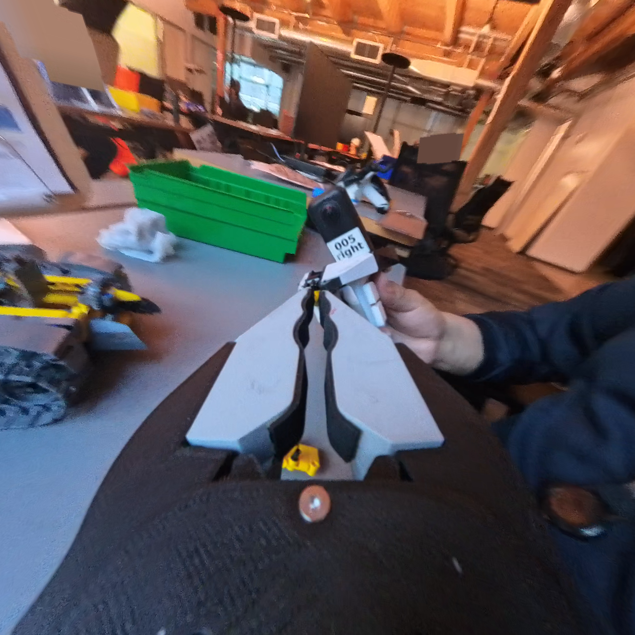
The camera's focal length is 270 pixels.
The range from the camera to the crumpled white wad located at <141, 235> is 16 in.
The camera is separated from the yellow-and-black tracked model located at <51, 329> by 7 in.
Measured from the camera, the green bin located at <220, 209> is 18 in away.
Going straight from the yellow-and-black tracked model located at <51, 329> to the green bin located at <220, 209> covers 13 in.
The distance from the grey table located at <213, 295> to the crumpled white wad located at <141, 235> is 6 in.
